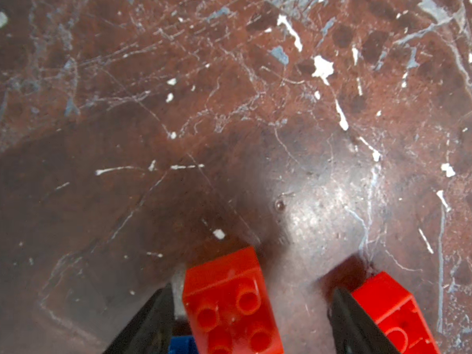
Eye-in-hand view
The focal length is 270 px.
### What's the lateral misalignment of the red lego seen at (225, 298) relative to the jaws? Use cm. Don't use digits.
One centimetre to the left.

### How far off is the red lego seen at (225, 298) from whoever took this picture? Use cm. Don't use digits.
Ten centimetres.

